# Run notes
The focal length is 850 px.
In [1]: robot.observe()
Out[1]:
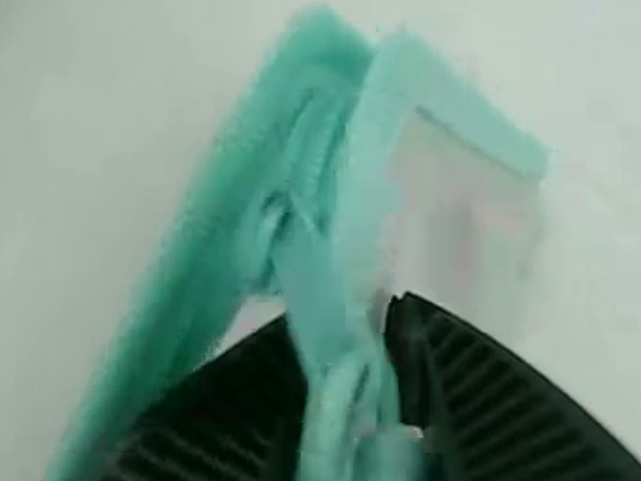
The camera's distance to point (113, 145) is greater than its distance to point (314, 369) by 22.0 cm.
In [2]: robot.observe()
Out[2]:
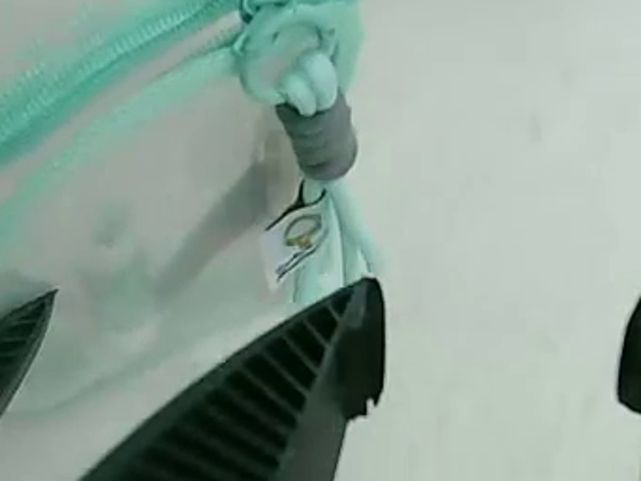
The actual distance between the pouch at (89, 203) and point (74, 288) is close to 3.8 cm.
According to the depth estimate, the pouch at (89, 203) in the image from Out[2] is 38.9 cm from the camera.
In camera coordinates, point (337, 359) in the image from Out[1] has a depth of 12.1 cm.
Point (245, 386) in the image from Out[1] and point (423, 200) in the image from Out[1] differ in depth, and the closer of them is point (245, 386) in the image from Out[1].
